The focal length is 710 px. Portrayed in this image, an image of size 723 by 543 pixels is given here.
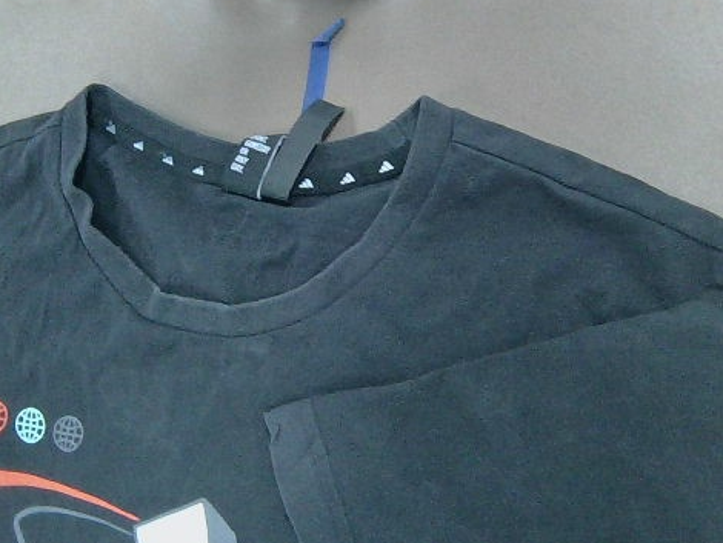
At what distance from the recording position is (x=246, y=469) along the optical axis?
1.050 ft

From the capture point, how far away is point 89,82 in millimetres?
386

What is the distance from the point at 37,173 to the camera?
0.38 meters

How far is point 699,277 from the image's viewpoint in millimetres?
283

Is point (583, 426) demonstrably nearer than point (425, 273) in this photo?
Yes

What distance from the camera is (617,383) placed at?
11.19 inches

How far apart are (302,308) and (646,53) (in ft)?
0.61

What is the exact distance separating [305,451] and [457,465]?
0.07 meters

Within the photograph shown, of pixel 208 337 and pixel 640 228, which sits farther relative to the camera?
pixel 208 337

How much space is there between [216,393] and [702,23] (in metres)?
0.27

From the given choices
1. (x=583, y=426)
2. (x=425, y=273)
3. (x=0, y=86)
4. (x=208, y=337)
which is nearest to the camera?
(x=583, y=426)

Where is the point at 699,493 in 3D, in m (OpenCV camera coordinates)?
(0.125, 0.082, 0.268)

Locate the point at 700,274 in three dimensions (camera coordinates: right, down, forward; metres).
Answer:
(0.133, 0.001, 0.283)

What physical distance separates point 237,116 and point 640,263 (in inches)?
7.94

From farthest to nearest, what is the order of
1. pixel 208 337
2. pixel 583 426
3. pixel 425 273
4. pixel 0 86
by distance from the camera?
1. pixel 0 86
2. pixel 208 337
3. pixel 425 273
4. pixel 583 426

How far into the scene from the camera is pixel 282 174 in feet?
1.09

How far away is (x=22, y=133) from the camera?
38.6 cm

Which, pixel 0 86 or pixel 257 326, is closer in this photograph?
pixel 257 326

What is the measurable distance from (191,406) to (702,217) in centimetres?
23.6

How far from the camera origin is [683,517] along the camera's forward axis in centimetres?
26.8

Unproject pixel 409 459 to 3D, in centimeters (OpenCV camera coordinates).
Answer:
(2.0, 7.9, 30.0)

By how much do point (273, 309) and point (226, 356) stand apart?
0.03 meters

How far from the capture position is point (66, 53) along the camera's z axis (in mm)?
393
